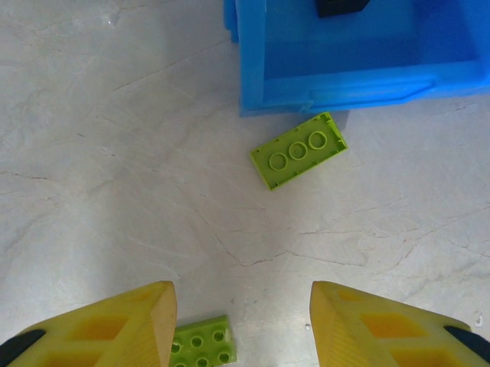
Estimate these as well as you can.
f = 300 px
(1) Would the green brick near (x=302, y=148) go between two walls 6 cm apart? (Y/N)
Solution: Y
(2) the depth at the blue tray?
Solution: 22.2 cm
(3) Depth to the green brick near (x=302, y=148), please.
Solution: 21.6 cm
